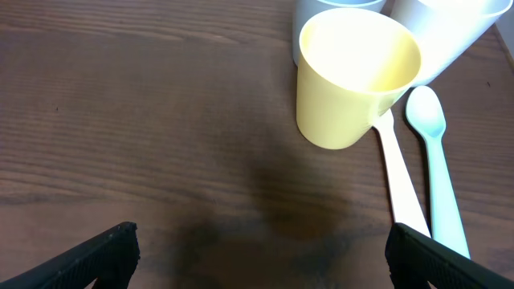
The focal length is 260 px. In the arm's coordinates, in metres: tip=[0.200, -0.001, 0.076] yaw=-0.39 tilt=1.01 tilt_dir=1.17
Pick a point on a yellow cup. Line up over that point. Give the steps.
Yellow cup: pixel (359, 64)
Where the gripper would land: (253, 267)
Gap right in the image ≈ 0.079 m
Gap up in the image ≈ 0.141 m
Image right, in the arm's axes = (cos(yaw), sin(yaw)) = (cos(-0.39), sin(-0.39)) = (0.925, -0.380)
Image up, in the arm's axes = (-sin(yaw), cos(yaw)) = (0.380, 0.925)
Move = gap right × image right + gap up × image up = 0.079 × (0.925, -0.380) + 0.141 × (0.380, 0.925) = (0.127, 0.100) m
New position = tip + move = (0.200, -0.001) + (0.127, 0.100) = (0.327, 0.099) m
Distance to move = √(0.127² + 0.100²) = 0.162 m
Already lined up (within 0.02 m)? 0.162 ≥ 0.02, so no
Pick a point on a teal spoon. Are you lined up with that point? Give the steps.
Teal spoon: pixel (426, 116)
Where the gripper would land: (253, 267)
Gap right in the image ≈ 0.149 m
Gap up in the image ≈ 0.122 m
Image right, in the arm's axes = (cos(yaw), sin(yaw)) = (cos(-0.39), sin(-0.39)) = (0.925, -0.380)
Image up, in the arm's axes = (-sin(yaw), cos(yaw)) = (0.380, 0.925)
Move = gap right × image right + gap up × image up = 0.149 × (0.925, -0.380) + 0.122 × (0.380, 0.925) = (0.184, 0.056) m
New position = tip + move = (0.200, -0.001) + (0.184, 0.056) = (0.384, 0.055) m
Distance to move = √(0.184² + 0.056²) = 0.192 m
Lined up (within 0.02 m)? 0.192 ≥ 0.02, so no
